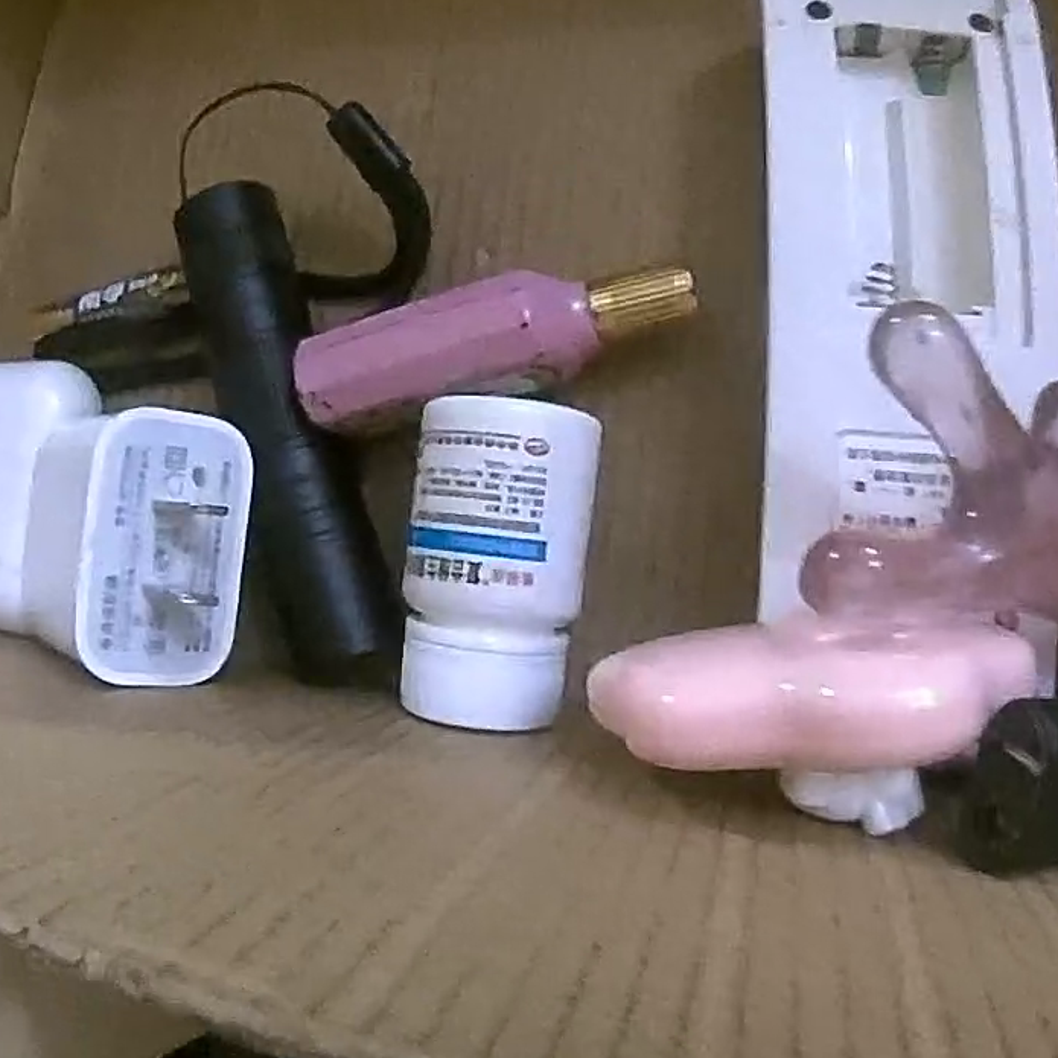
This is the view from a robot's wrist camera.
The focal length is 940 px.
**Question:** Range to the pink bottle seen at <506, 332> in cm? Leave out the unit.
**Answer:** 12.7

**Question:** Quick question, how long is the pink bottle seen at <506, 332> in cm? Leave out the unit.
**Answer:** 6.0

**Question:** Estimate how far the pink bottle seen at <506, 332> lies from the pill bottle seen at <506, 469> in the physical scene. (in cm) Leave out the unit.
**Answer:** 2.0

